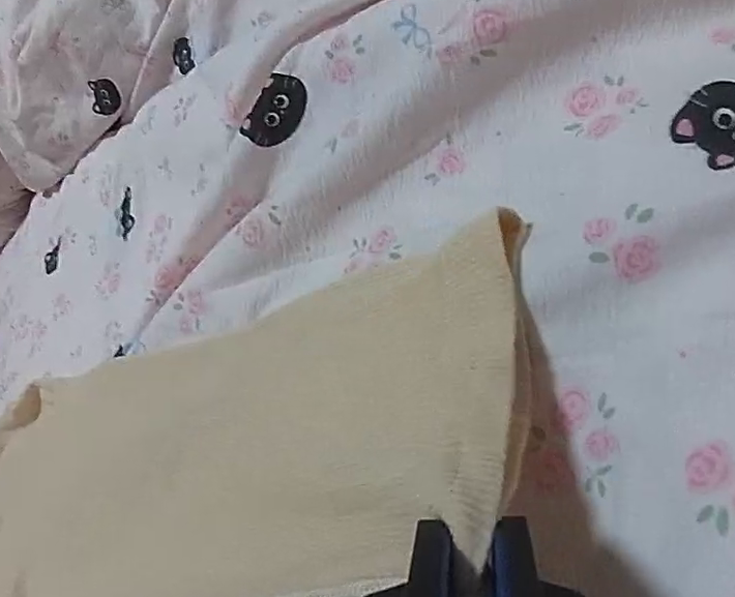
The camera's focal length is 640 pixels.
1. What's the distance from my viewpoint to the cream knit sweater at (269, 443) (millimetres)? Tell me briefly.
Around 202 mm.
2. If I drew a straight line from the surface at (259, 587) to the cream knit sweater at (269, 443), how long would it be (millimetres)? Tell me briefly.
Just about 47 mm.
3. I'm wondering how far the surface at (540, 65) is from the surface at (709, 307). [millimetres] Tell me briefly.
It comes to 100 mm.
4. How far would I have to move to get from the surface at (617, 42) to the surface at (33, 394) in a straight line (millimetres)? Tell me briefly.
Estimated: 360 mm.
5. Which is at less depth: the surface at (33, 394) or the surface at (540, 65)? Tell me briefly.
The surface at (540, 65) is nearer.
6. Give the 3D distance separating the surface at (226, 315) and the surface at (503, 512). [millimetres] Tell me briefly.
approx 151 mm
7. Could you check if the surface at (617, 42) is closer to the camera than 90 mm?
No
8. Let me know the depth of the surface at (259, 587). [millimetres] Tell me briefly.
Close to 180 mm.
